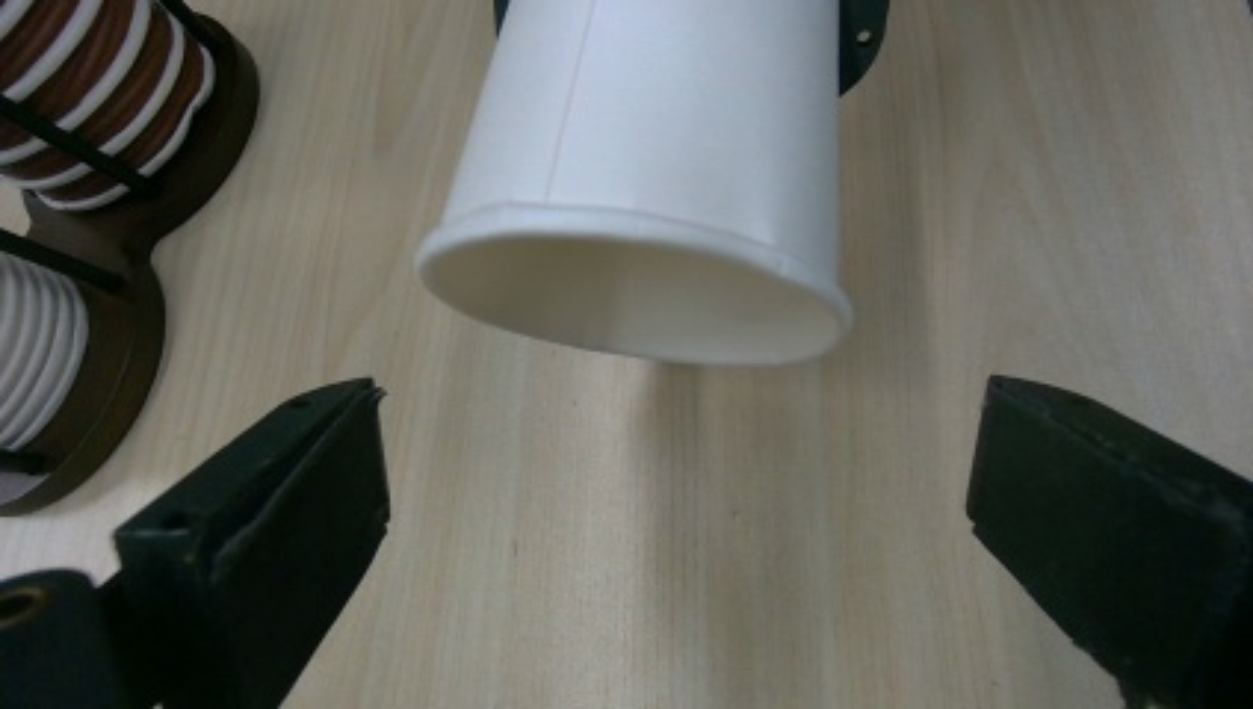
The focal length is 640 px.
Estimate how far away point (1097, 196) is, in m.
0.158
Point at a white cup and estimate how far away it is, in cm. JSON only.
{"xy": [651, 178], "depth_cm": 8.0}
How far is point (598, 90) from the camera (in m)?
0.084
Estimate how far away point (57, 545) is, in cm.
21.1
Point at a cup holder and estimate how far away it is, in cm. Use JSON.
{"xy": [90, 341], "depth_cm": 21.9}
